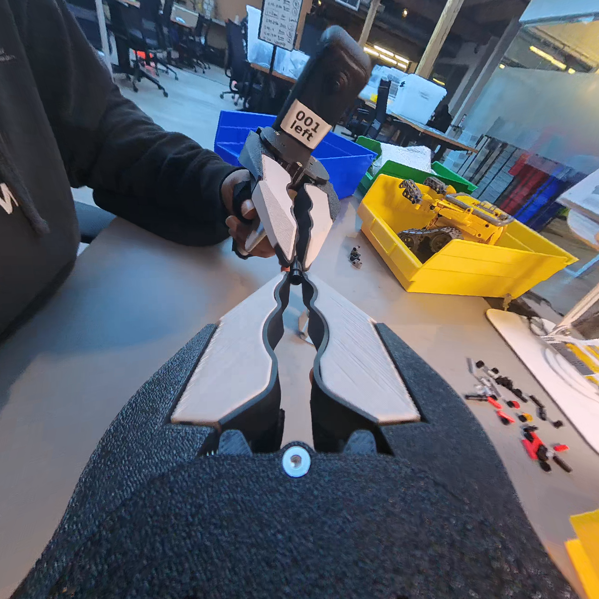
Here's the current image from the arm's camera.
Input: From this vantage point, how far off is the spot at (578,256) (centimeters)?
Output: 344.3 cm.
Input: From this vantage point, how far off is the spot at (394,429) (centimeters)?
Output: 6.2 cm.
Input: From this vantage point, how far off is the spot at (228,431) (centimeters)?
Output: 6.0 cm.
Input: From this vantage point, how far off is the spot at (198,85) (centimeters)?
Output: 436.1 cm.
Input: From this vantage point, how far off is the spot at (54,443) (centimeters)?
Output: 15.0 cm.
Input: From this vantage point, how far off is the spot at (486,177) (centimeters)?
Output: 467.5 cm.
